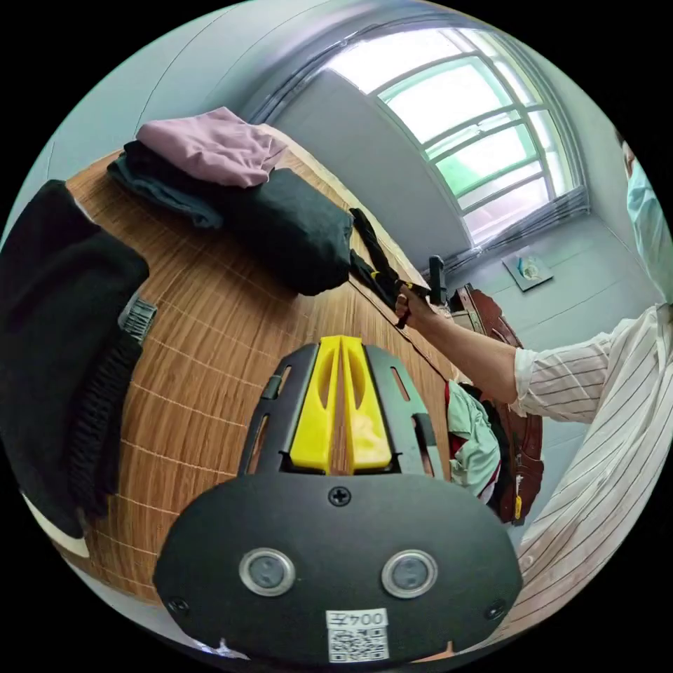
From the viewpoint of this photo, the point at (x=210, y=211) is 28.4 centimeters away.
The distance between the lens and the point at (x=352, y=202) is 113.9 centimeters.
Looking through the camera, the point at (x=200, y=381) is about 24.6 centimeters away.
Ranking the point at (x=321, y=214) and the point at (x=362, y=178) by depth, the farther comes out as the point at (x=362, y=178).
From the lens, the point at (x=505, y=280) is about 203.7 centimeters away.
The camera's distance to the point at (x=484, y=449) comes out to 80.6 centimeters.
